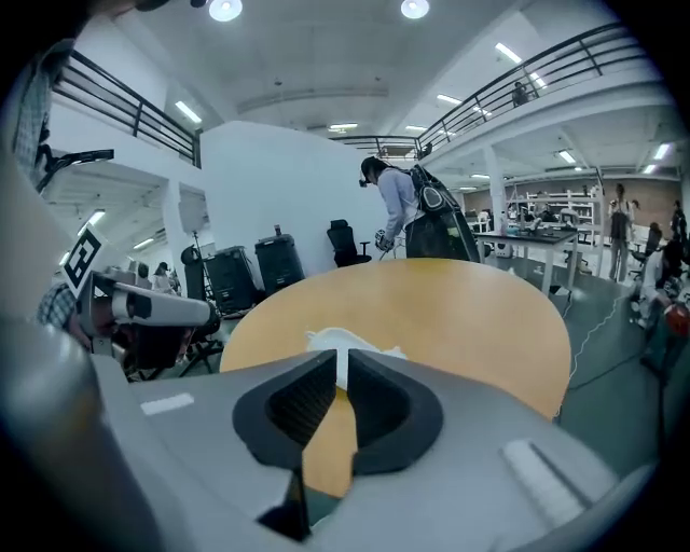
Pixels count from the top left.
Camera-to-point (x=236, y=190) range? Roughly is fine. Write numbers in words. Two thousand one hundred ninety-two millimetres
Which of these is closer to the viewer: point (x=242, y=266) or point (x=406, y=216)? Point (x=406, y=216)
Where along the depth axis is point (x=350, y=270), counting from the camera? Roughly is fine. Write numbers in words. Nine hundred eight millimetres
depth of point (x=479, y=266)
Roughly is fine. Write numbers in words. Five hundred forty-one millimetres
